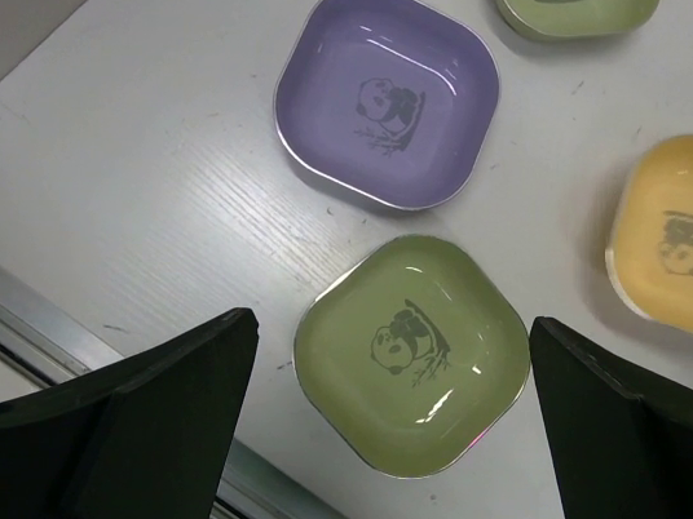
(1) From this vantage point, how far off is the lavender plate at (389, 88)?
Solution: 14.8 inches or so.
(2) narrower than 10 inches, the green dish at (413, 346)? Write 1 for yes and 0 for no.
Solution: 1
(3) The lavender plate at (389, 88) width?
Solution: The lavender plate at (389, 88): about 5.6 inches.
(4) how far between the lavender plate at (389, 88) and the green dish at (413, 346)
Solution: roughly 7.5 inches
